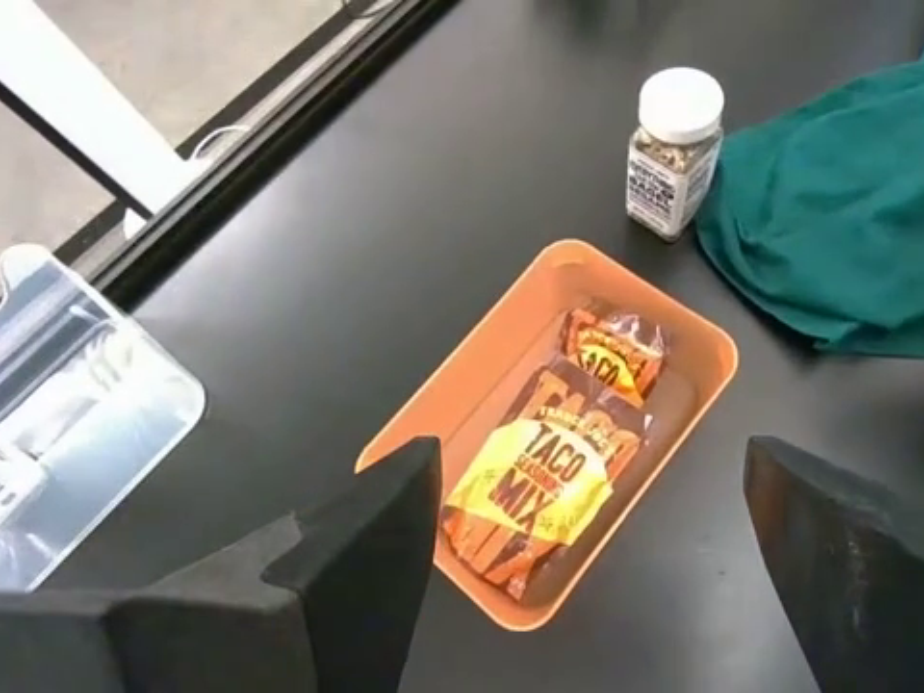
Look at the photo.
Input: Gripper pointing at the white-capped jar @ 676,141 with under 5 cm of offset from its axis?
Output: no
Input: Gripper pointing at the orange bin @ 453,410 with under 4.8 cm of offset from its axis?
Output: no
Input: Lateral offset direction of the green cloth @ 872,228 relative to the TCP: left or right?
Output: right
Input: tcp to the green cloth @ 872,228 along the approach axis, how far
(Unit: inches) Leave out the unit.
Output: 11.2
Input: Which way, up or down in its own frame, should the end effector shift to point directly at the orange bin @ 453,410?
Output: down
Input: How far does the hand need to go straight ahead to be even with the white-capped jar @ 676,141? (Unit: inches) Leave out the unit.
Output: 10.6
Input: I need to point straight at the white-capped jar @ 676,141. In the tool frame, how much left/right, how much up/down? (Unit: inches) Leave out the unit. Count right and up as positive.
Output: (2.6, 1.9)
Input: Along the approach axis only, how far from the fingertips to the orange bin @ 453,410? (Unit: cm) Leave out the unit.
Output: 23.6
